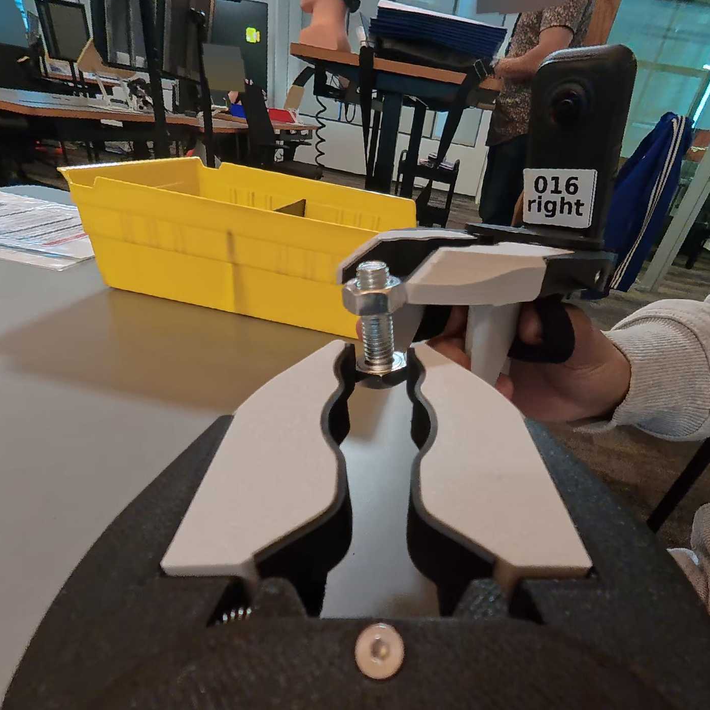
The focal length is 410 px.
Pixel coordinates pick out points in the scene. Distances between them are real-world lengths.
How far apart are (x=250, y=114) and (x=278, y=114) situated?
121.7 cm

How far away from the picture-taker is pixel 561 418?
247mm

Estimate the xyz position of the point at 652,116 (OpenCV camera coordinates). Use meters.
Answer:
(3.555, -2.833, 4.724)

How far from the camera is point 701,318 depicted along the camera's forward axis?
0.25 m

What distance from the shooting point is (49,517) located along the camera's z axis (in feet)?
0.65

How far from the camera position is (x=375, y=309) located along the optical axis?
12.1 centimetres

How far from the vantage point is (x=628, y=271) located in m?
1.76

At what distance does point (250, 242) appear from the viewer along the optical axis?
35.3cm

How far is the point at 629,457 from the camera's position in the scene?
1424 mm

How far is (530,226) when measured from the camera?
238mm

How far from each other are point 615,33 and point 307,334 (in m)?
6.34

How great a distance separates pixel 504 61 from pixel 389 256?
209.7cm

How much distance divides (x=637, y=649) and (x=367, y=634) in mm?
35

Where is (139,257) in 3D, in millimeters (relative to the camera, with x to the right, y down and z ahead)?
(-192, -86, 389)

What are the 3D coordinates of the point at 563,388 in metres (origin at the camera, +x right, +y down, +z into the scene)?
(0.124, 0.020, 0.232)

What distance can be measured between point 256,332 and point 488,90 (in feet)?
4.73

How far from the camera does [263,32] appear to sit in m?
5.04
